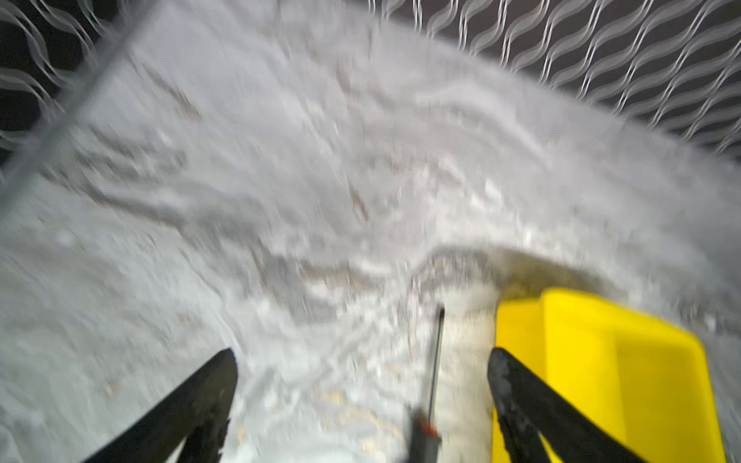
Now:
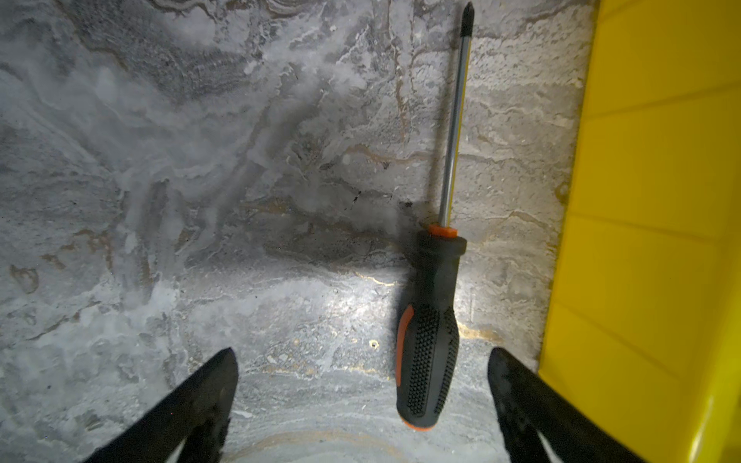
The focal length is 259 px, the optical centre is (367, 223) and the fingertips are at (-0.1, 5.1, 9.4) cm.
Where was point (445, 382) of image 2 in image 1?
out of view
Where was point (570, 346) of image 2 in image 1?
out of view
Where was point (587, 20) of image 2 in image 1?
[492, 317]
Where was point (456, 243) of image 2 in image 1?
[437, 439]
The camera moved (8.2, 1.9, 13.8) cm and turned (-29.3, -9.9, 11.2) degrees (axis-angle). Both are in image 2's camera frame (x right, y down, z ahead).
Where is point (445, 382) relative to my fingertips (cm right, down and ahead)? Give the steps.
Same point in image 1: out of view, so can't triangulate
Depth ≈ 12.8 cm
Right of the camera ≈ 3.9 cm
Down from the camera ≈ 7.4 cm
From the fingertips = (right, down, depth) - fingertips = (3.9, 7.4, 12.8) - (-0.1, 5.1, 9.4) = (4.0, 2.3, 3.4) cm
Between the fingers? no
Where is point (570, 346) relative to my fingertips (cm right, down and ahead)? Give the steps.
Same point in image 1: out of view, so can't triangulate
Depth ≈ 13.6 cm
Right of the camera ≈ 10.7 cm
Down from the camera ≈ 6.1 cm
From the fingertips = (right, down, depth) - fingertips = (10.7, 6.1, 13.6) - (-0.1, 5.1, 9.4) = (10.8, 1.0, 4.2) cm
Between the fingers? no
